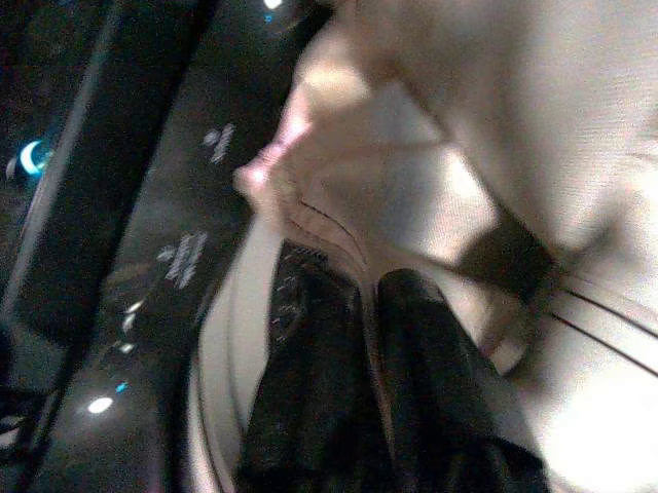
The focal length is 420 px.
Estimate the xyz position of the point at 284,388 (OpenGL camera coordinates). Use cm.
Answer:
(-0.7, -2.1, -6.1)

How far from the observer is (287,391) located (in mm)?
61

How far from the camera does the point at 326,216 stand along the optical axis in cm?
10.9

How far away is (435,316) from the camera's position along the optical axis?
73 millimetres

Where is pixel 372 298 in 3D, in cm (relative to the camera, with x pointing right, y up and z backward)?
(0.8, -1.0, -8.3)

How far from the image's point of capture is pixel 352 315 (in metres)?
0.073

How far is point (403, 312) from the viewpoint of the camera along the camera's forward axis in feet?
0.244

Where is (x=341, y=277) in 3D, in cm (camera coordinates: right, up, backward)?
(0.2, -0.6, -8.4)

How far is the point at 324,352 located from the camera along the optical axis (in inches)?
2.53

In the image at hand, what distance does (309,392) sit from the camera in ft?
0.199

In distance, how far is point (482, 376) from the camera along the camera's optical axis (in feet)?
0.207

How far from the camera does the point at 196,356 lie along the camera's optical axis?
1.251 feet
